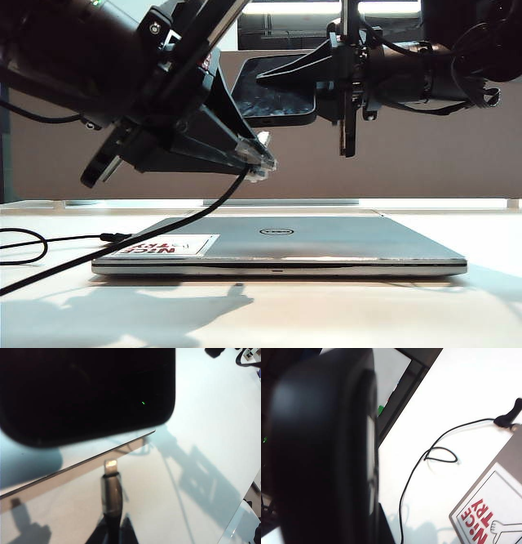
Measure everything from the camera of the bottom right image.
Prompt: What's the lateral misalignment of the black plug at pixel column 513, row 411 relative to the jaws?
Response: Right: 0.178 metres

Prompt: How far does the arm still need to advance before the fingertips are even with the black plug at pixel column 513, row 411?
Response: 0.208 metres

